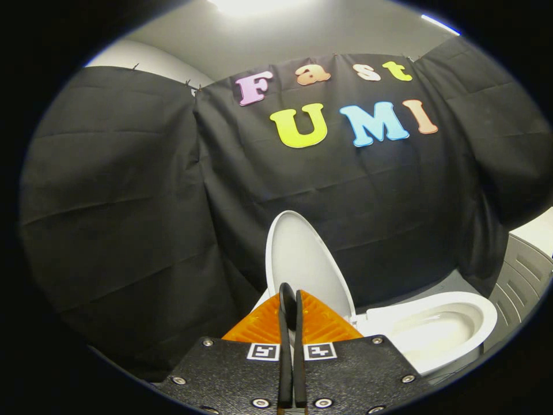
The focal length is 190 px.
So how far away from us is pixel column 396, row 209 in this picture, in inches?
Roughly 34.9 in.
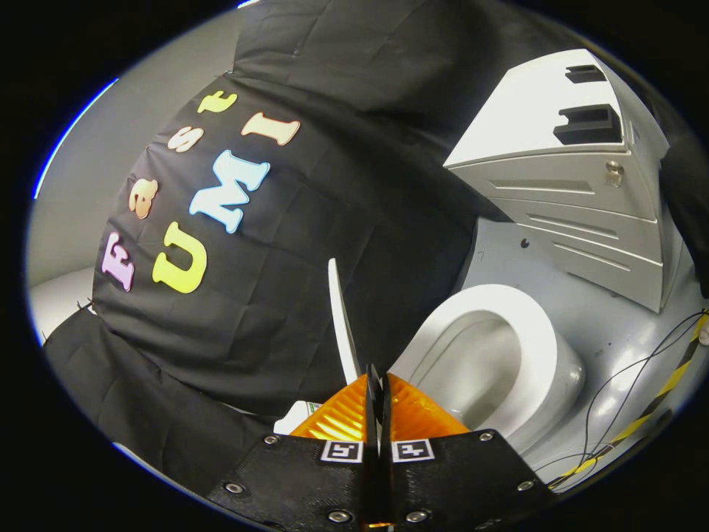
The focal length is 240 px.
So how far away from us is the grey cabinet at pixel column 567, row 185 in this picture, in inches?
Roughly 8.0 in.
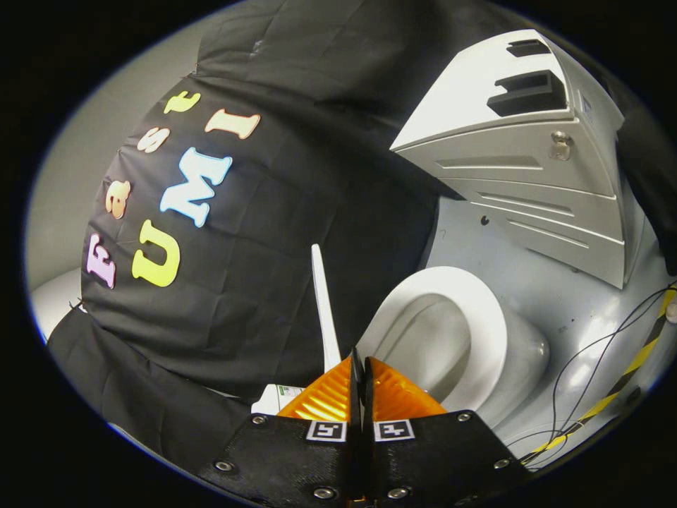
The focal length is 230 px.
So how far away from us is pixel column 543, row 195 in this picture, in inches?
Roughly 8.4 in.
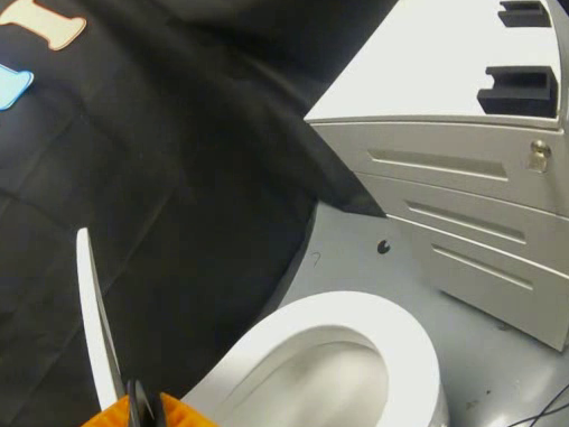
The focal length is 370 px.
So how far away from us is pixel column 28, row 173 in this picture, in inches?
Roughly 31.5 in.
